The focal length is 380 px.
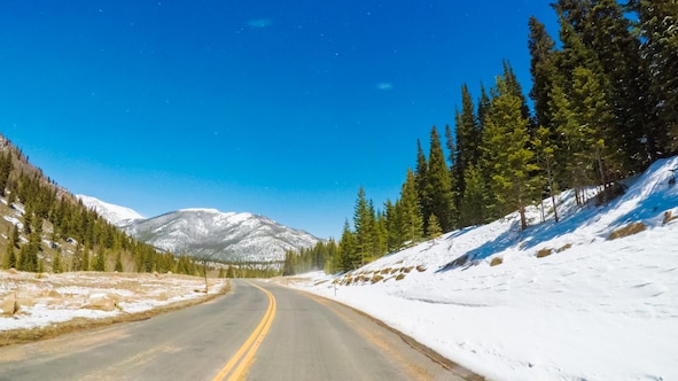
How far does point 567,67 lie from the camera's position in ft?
131

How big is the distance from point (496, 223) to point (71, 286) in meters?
43.2

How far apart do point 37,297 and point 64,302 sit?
246 centimetres

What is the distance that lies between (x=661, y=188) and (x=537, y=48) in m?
36.8

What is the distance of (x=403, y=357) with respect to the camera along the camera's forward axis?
8.37 metres

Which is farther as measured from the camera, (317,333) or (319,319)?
(319,319)

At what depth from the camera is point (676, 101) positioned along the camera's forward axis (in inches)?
967

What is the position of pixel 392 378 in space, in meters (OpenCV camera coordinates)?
(0.93, 3.24, 6.53)

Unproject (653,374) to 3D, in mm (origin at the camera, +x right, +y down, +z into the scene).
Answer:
(4579, 2682, 5546)

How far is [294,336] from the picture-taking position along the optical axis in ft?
35.5

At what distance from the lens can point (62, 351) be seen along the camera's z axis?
24.1ft

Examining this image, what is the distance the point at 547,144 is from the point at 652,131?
8052 mm

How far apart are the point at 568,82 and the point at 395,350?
37171 mm

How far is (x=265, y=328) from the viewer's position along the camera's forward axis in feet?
40.2

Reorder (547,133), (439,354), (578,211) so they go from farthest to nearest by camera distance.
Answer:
(547,133), (578,211), (439,354)

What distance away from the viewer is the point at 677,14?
1754 cm

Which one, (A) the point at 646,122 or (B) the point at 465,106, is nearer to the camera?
(A) the point at 646,122

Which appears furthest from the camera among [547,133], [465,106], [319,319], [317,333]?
[465,106]

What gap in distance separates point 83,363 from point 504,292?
16452 mm

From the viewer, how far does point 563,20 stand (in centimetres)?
4131

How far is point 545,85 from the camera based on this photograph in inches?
1705

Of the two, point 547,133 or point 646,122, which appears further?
point 547,133

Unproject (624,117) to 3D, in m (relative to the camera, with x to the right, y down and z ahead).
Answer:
(21.34, -5.44, 28.31)
